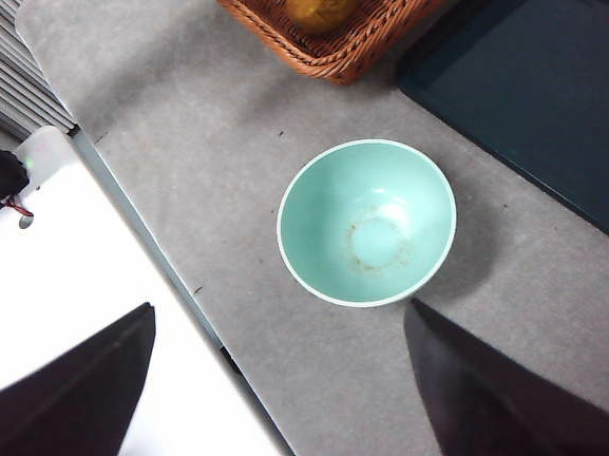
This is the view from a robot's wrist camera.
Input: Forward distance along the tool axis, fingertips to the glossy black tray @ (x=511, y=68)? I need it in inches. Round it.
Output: 11 inches.
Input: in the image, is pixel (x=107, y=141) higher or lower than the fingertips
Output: Higher.
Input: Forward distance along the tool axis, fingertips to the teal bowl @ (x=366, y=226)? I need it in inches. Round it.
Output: 9 inches.
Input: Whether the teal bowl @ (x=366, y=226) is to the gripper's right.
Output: Yes.
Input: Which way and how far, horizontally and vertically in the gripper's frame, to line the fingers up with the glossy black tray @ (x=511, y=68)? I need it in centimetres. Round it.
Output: Right: 18 centimetres and up: 3 centimetres.
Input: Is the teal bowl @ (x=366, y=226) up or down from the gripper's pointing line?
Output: Down.
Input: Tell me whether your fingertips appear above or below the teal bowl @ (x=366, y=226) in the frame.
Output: Below.
